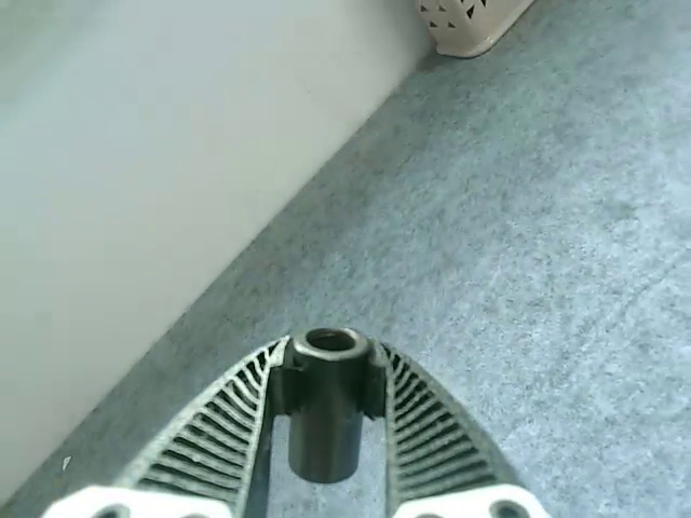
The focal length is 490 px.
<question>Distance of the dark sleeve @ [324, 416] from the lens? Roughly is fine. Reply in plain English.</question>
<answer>It's roughly 11 cm from the lens.</answer>
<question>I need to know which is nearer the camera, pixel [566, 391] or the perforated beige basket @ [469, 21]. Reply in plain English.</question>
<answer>It's pixel [566, 391].</answer>
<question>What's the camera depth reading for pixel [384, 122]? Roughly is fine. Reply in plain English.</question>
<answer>44 cm, roughly.</answer>
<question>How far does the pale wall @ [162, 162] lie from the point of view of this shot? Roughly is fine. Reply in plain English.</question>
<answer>39 cm, roughly.</answer>
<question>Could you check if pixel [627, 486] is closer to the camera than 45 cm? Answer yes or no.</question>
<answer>Yes</answer>
